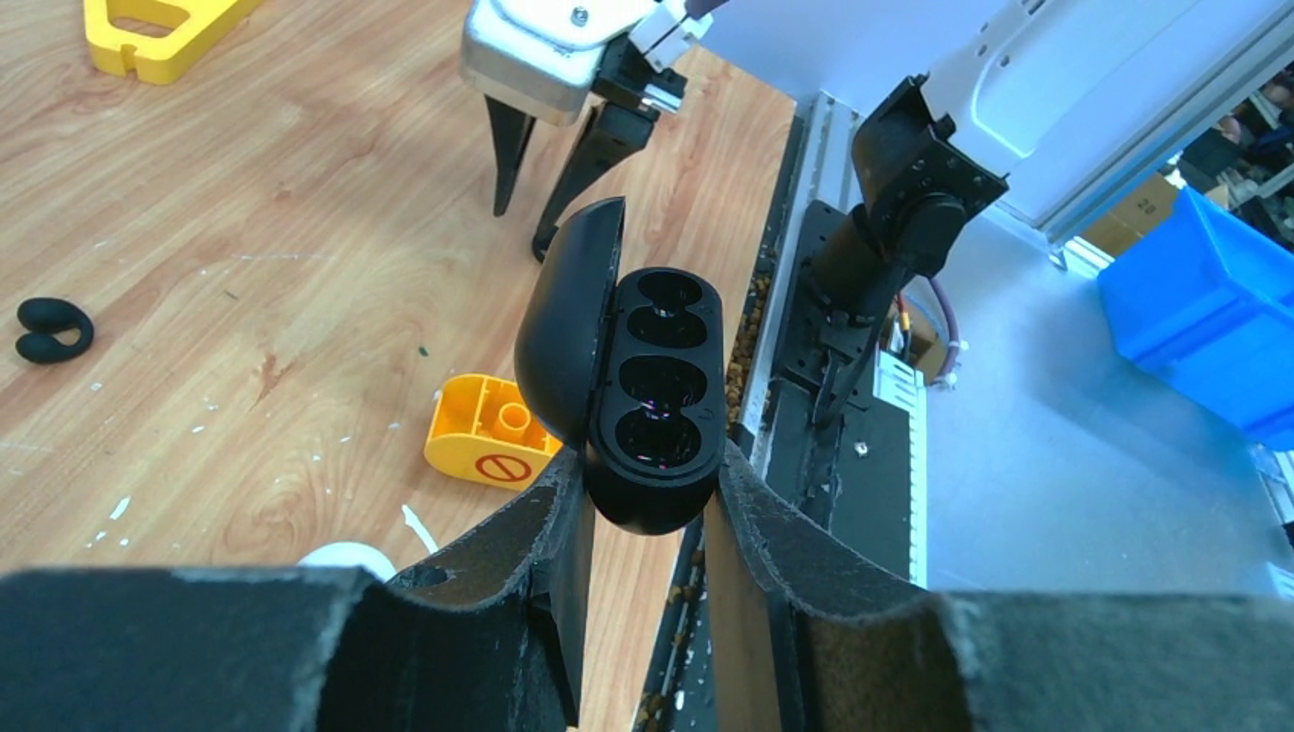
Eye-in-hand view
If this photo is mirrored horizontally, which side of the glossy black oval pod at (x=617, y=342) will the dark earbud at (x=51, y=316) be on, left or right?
right
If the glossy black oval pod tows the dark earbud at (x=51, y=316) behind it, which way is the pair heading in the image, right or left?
right
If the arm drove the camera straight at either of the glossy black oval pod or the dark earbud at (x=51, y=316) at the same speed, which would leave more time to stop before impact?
the dark earbud
